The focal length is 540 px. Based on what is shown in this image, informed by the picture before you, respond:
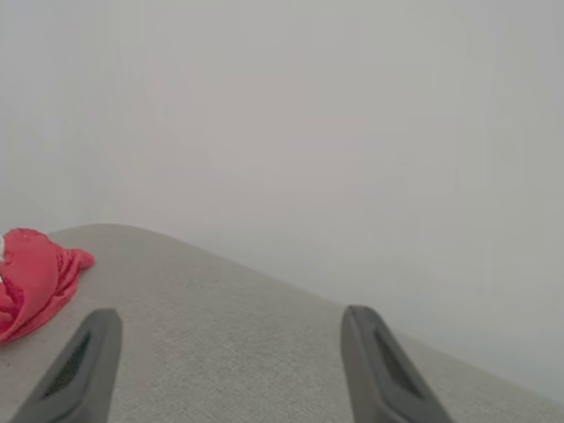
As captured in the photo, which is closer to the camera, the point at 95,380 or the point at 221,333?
the point at 95,380

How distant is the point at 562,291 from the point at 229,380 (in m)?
0.317

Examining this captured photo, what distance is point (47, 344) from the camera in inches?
15.24

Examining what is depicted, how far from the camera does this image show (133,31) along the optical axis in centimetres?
72.2

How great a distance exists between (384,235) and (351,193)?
0.056m

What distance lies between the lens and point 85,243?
1.819 ft

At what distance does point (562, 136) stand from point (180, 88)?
0.435m

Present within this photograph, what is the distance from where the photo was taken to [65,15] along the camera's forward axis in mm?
803

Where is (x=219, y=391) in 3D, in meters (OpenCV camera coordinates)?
(-0.042, 0.121, 0.361)

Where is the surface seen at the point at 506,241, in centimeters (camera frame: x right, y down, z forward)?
(20.3, 2.8, 52.3)

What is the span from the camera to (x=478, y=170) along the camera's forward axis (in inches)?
20.38

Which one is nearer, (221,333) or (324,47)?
(221,333)

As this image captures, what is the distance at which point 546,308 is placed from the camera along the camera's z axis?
521 mm

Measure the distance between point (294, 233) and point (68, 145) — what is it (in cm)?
46.3

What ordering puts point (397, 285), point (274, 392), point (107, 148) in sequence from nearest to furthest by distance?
point (274, 392)
point (397, 285)
point (107, 148)

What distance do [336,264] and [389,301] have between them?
7.1cm

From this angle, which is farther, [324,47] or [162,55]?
[162,55]

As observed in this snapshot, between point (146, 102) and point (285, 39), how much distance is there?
25.0 centimetres

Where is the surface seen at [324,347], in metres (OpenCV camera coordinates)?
(0.032, 0.106, 0.426)

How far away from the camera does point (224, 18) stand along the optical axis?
624 millimetres

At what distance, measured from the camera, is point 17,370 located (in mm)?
360

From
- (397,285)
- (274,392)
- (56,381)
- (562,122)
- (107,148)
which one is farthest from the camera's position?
(107,148)

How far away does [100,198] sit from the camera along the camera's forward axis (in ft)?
2.883
